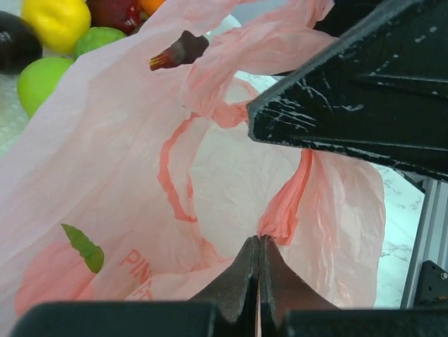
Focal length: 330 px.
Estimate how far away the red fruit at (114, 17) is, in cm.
41.9
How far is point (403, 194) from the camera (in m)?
0.591
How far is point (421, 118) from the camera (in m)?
0.099
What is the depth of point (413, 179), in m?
0.657
